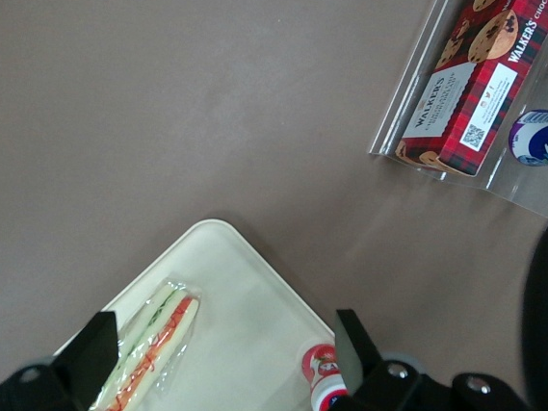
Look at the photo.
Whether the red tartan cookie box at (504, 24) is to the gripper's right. Yes
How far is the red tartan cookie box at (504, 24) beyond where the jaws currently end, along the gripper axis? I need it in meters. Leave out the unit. 0.168
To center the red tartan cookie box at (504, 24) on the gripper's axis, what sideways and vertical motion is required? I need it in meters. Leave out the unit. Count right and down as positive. (0.214, -0.165)
